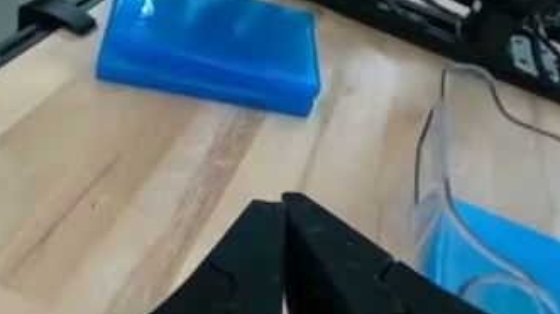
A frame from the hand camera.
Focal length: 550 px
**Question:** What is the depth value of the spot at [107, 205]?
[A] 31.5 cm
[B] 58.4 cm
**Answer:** A

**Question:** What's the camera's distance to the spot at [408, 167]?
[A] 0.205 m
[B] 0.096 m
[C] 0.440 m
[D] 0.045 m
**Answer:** C

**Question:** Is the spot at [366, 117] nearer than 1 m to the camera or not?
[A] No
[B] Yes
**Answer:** B

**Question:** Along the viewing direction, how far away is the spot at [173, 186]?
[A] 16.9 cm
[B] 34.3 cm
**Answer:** B

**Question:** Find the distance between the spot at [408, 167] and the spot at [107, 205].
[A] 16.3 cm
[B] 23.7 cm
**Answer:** B

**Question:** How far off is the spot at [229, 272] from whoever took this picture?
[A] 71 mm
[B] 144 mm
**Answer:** A

